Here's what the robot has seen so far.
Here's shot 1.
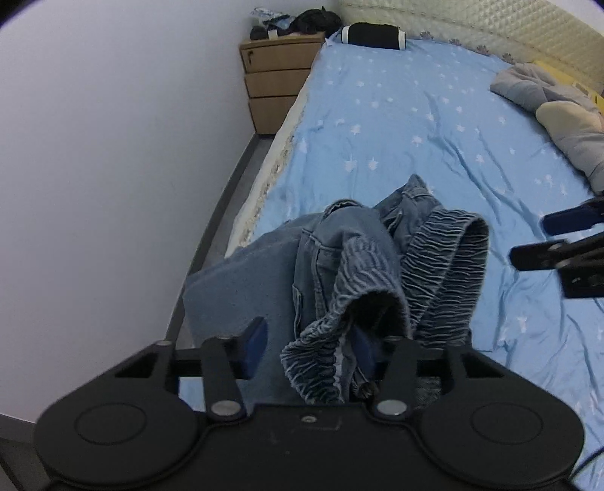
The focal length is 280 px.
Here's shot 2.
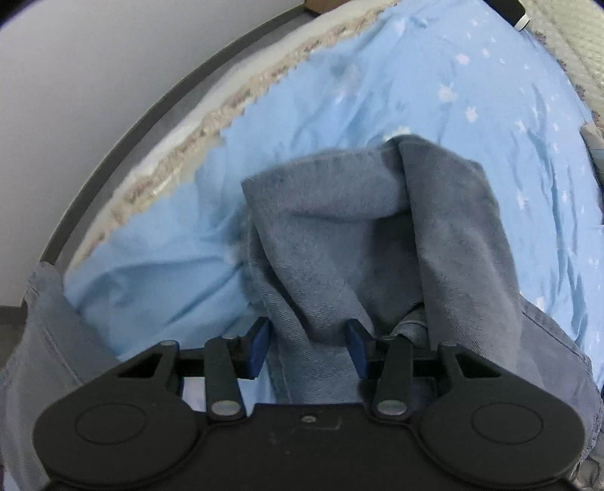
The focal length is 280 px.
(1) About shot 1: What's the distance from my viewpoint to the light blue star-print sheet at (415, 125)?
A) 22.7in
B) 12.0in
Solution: A
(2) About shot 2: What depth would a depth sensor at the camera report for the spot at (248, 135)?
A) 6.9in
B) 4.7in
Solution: A
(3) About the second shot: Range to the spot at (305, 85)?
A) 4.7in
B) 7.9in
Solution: B
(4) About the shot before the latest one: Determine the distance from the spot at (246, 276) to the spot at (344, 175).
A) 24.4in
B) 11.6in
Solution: B
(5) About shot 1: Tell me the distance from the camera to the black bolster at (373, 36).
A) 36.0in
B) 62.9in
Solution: A
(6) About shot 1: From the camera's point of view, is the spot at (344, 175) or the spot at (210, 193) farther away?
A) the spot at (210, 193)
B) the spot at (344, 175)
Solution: A
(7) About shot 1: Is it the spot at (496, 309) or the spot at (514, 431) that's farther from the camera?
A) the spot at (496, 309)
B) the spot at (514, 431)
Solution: A
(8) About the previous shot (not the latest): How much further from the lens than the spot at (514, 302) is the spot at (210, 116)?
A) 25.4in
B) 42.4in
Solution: A
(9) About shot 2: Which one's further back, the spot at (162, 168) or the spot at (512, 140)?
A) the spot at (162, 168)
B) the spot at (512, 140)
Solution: B
